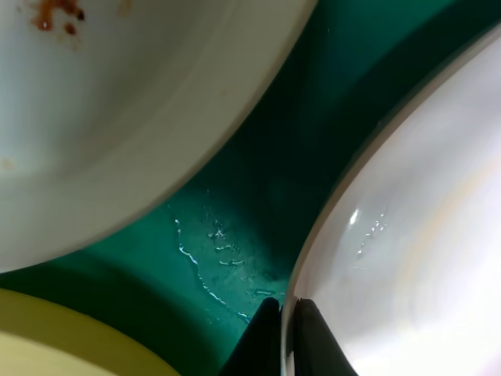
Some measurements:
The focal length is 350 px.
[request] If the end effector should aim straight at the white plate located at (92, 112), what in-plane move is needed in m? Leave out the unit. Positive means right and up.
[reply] [-0.039, +0.056]
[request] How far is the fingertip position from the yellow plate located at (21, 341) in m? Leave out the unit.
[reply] 0.065
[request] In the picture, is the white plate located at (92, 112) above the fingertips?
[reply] yes
